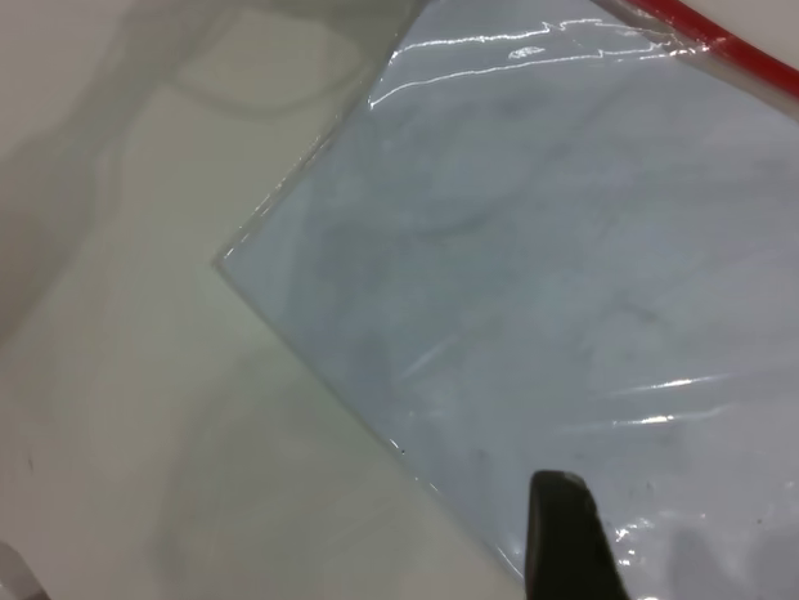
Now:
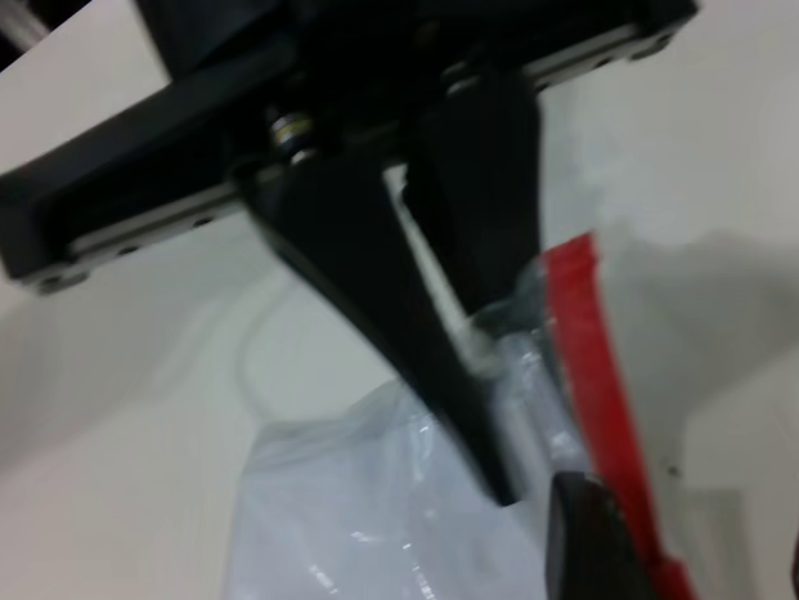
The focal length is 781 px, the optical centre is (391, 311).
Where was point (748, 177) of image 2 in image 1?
out of view
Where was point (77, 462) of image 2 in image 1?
[128, 330]
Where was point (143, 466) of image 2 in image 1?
[186, 309]
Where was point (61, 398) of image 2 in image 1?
[87, 296]
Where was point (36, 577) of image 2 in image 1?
[135, 412]
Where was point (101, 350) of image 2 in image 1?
[105, 252]
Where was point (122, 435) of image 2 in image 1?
[157, 298]
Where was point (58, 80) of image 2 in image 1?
out of view
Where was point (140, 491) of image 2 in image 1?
[192, 324]
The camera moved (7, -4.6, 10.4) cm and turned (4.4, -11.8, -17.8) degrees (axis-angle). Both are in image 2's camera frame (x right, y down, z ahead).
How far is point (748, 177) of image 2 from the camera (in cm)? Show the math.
Same point in image 1: out of view, so can't triangulate
Depth by eye ≈ 23.6 cm
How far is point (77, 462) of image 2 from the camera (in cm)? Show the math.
Same point in image 1: (128, 330)
Lens distortion: small
With the camera's turn undone = (128, 330) rotated by (-4.4, 11.8, 17.8) degrees = (293, 334)
Shift in x = 293 − 77 = 216 px
Pixels from centre = 293 − 391 = -98 px
Depth = (focal length × move right − pixels from centre × move ahead) / shift = (781 × 7 − (-98) × 10.4) / 216 = (5467 − (-1019.2)) / 216 = 6486.2 / 216 = 30.0 cm
